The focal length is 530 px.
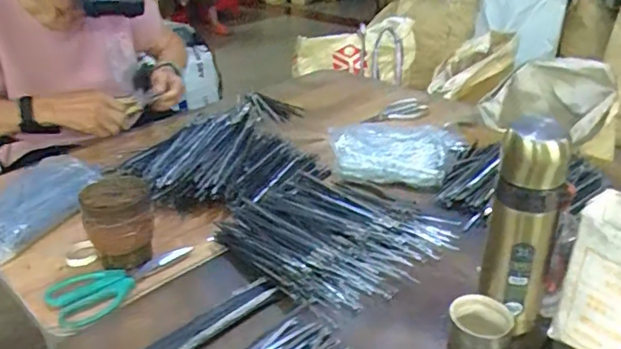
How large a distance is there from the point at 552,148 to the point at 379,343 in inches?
10.67

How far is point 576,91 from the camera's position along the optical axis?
55.37 inches

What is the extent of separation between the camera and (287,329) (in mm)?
578

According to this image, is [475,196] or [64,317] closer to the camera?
[64,317]

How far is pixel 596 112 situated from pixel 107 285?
1191mm

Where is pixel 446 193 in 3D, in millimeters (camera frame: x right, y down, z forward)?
(212, 30, 834)

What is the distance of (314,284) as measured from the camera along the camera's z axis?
631mm

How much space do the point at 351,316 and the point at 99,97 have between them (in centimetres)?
62.3

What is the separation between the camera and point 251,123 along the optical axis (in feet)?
3.179

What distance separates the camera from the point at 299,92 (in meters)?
1.241

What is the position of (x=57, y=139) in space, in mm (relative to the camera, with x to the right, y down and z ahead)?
(-481, -67, 1018)

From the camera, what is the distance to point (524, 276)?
0.546 meters

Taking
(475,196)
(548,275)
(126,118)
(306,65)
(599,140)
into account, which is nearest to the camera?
(548,275)

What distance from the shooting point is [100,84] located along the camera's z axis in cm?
115.5

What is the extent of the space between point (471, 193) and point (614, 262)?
1.067ft

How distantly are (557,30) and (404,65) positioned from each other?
1129 mm

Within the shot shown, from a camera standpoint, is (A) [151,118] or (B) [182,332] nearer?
(B) [182,332]

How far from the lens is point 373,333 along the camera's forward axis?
0.593 m

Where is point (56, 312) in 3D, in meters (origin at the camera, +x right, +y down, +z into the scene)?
(-0.304, 0.165, 0.639)

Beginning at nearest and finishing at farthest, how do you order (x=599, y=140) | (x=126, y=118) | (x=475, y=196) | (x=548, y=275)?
(x=548, y=275) < (x=475, y=196) < (x=126, y=118) < (x=599, y=140)

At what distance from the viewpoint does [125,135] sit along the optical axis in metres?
1.032

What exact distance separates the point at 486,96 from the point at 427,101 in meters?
0.276

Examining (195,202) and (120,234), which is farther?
(195,202)
